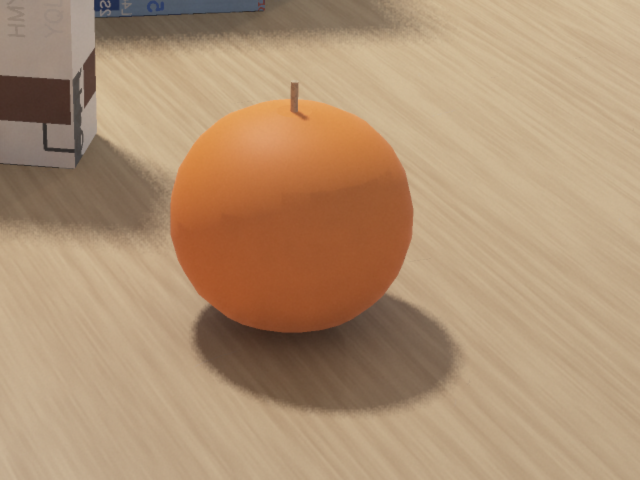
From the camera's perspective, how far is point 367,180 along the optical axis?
23.98 inches

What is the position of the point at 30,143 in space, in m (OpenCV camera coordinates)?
(-0.114, -0.038, 0.761)

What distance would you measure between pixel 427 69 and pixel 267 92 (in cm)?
8.0

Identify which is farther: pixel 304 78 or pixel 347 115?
pixel 304 78

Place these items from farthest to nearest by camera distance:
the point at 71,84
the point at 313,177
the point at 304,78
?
the point at 304,78
the point at 71,84
the point at 313,177

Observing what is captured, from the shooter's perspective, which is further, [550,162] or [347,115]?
[550,162]

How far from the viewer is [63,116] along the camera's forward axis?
754mm

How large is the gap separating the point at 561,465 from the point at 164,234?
20.2 centimetres

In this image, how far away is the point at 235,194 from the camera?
1.980 ft

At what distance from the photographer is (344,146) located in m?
0.612

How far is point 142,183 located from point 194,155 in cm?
13.4

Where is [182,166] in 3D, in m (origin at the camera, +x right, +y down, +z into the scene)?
(-0.045, -0.024, 0.630)

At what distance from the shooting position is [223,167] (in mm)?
609

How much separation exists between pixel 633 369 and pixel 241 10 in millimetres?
382

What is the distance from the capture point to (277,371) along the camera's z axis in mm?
619

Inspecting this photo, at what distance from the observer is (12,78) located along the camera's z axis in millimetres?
750

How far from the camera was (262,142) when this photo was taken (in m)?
0.609

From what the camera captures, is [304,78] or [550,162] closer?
[550,162]

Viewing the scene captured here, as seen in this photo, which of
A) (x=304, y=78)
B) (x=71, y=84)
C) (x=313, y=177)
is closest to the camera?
(x=313, y=177)

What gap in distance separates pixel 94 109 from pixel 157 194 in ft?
0.216

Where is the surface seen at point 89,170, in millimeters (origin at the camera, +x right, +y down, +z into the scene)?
(-91, -27, 763)

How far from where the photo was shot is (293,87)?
0.619 metres

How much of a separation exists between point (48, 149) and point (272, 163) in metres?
0.183
